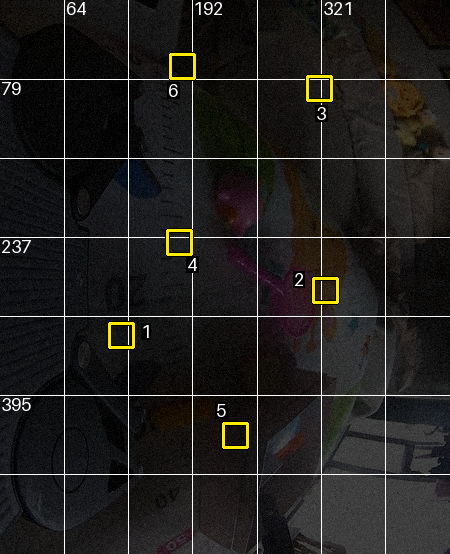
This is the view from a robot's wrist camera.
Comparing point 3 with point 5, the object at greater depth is point 3.
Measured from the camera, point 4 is 19.1 centimeters away.
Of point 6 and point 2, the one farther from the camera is point 6.
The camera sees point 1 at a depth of 15.8 centimeters.
